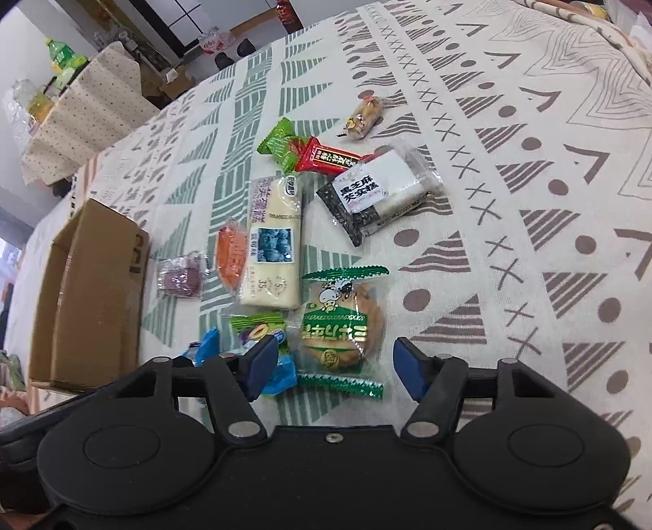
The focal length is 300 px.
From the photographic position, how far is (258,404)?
198 mm

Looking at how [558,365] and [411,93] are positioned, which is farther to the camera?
[411,93]

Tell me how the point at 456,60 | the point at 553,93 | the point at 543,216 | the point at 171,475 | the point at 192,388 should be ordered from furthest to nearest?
1. the point at 456,60
2. the point at 553,93
3. the point at 543,216
4. the point at 192,388
5. the point at 171,475

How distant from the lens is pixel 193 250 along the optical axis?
0.941ft

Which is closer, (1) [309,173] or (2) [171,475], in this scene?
(2) [171,475]

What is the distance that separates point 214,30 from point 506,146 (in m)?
2.737

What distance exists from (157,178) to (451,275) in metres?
0.435

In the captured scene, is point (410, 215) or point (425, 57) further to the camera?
point (425, 57)

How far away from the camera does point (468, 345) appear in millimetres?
161

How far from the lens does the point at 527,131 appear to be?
19.5 centimetres

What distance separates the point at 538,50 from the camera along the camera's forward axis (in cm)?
21.4

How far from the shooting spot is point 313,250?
0.228 m

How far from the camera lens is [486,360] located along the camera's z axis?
0.153 meters

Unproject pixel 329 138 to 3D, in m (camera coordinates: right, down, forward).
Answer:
(-0.004, -0.127, 0.279)

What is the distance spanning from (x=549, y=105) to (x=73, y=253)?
466mm

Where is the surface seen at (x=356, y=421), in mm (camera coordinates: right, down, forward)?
(13, 94, 168)

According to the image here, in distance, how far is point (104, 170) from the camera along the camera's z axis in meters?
0.583

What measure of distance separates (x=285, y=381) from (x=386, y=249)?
109mm

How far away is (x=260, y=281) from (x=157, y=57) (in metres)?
3.509

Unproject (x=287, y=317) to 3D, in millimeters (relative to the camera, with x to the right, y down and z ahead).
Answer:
(-31, 33, 197)

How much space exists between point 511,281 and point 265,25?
2610 millimetres

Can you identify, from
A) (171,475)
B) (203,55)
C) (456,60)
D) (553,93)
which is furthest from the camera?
(203,55)

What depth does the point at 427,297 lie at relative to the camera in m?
0.181
